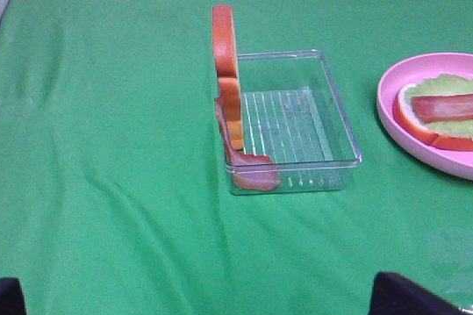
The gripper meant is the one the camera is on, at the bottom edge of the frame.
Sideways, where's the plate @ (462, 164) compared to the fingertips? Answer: right by 268 mm
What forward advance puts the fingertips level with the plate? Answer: about 309 mm
